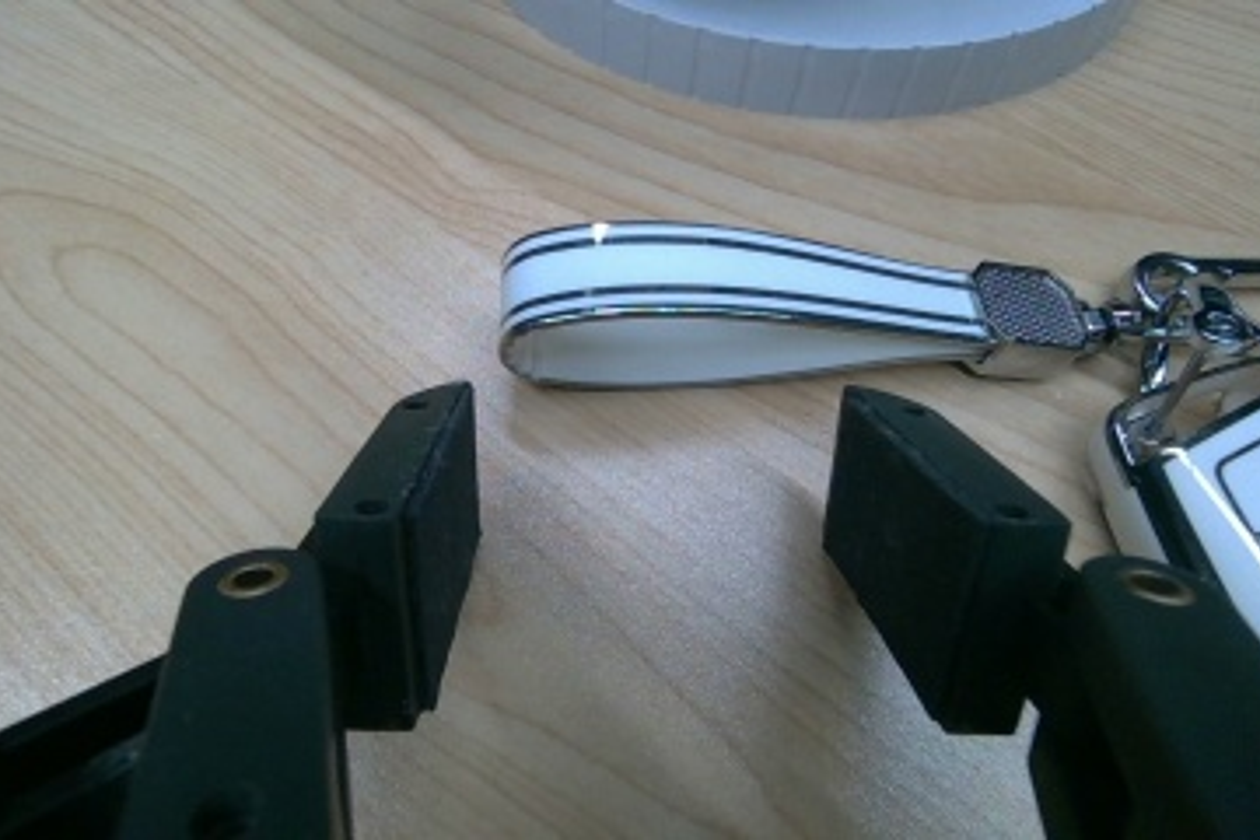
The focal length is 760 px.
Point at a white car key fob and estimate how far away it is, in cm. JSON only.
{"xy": [1216, 481], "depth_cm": 9.7}
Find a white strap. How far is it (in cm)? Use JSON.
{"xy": [642, 302], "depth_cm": 10.3}
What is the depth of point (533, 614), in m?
0.10
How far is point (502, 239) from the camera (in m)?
0.14
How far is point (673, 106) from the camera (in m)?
0.15
